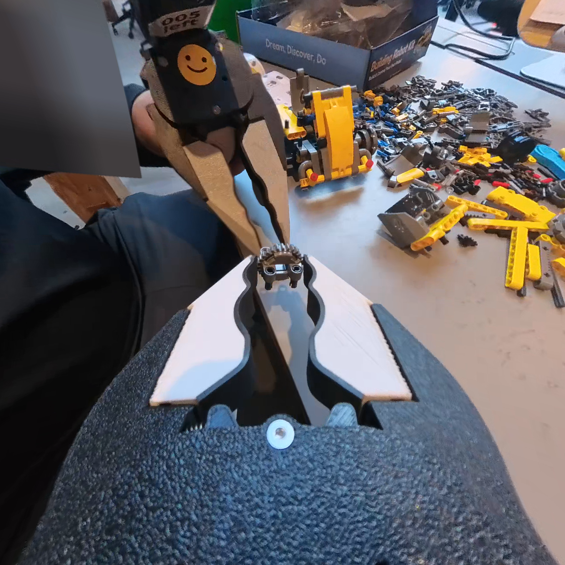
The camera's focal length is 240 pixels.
The distance from the camera to the spot at (375,278) is 20.7 cm.
The estimated depth of the spot at (486,463) from the camera is 5.1 cm.
The spot at (362,376) sits 6.9 cm from the camera.
From the camera's viewpoint, the farther of the spot at (389,54) and the spot at (188,264) is the spot at (389,54).
From the lens, the spot at (473,53) is about 50.8 cm away.
